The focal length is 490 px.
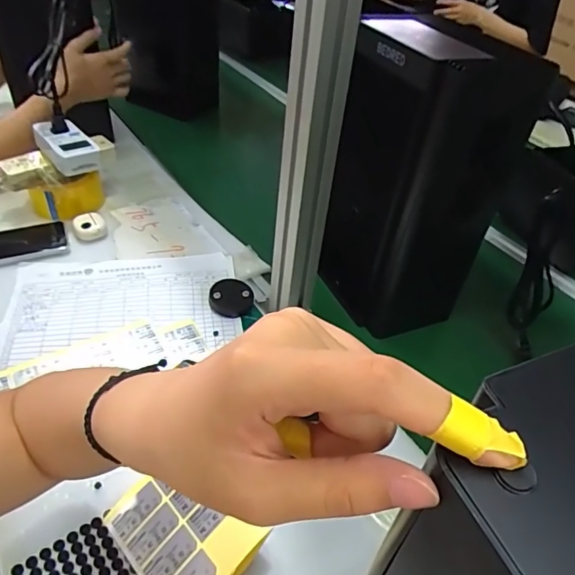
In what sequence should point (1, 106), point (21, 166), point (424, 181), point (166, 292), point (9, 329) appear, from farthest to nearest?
point (1, 106), point (21, 166), point (166, 292), point (9, 329), point (424, 181)

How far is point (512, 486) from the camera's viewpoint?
0.134 meters

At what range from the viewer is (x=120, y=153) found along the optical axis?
0.927 meters

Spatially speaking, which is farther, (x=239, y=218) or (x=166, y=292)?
(x=239, y=218)

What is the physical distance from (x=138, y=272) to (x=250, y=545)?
414mm

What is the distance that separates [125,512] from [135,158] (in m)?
0.682

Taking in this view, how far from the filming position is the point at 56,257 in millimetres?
706

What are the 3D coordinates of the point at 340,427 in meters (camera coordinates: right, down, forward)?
(0.018, 0.047, 0.164)

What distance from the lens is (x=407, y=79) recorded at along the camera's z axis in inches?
19.25

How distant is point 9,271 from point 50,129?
0.231 m

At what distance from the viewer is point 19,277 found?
67.8cm

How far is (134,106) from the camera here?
1.214 metres

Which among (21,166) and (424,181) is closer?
(424,181)

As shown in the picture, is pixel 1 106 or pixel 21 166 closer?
pixel 21 166

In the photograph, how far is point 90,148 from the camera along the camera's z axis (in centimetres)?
72.9

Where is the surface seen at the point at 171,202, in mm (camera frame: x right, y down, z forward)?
(-200, -147, 846)

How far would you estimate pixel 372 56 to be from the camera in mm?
514

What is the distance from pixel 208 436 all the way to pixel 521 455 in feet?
0.309

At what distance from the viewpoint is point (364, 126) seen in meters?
0.535

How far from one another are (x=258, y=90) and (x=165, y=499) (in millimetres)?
1145

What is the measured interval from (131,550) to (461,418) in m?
0.400

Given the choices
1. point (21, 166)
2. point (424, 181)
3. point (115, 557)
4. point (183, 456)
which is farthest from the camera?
point (21, 166)

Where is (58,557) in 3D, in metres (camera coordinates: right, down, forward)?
(-0.199, 0.235, 0.427)
